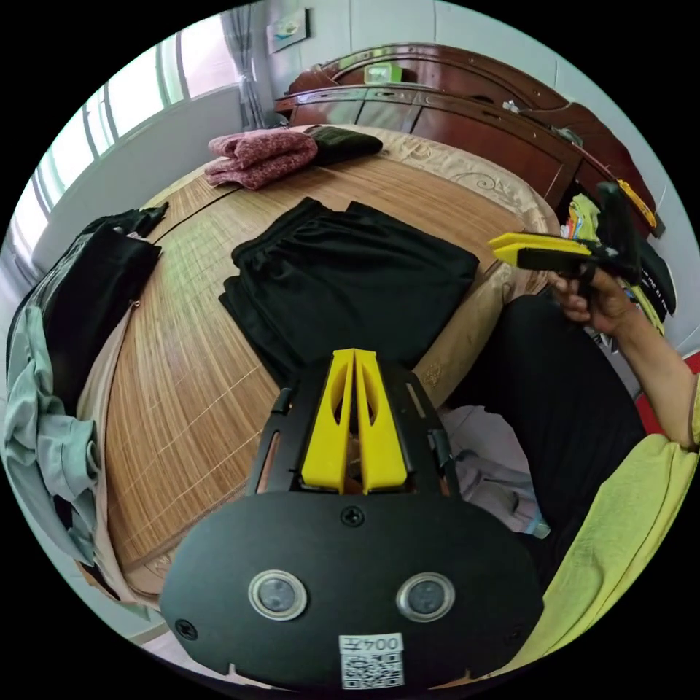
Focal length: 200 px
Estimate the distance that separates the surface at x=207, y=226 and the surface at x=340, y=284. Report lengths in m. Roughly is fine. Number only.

0.63

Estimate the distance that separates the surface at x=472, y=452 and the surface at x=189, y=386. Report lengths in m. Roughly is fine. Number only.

1.20

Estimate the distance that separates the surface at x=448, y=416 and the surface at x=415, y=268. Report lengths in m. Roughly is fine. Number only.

0.90

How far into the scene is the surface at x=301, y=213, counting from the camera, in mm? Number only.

398

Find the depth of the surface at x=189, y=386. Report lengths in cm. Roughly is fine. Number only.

31

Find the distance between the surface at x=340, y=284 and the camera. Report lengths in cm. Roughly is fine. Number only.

35

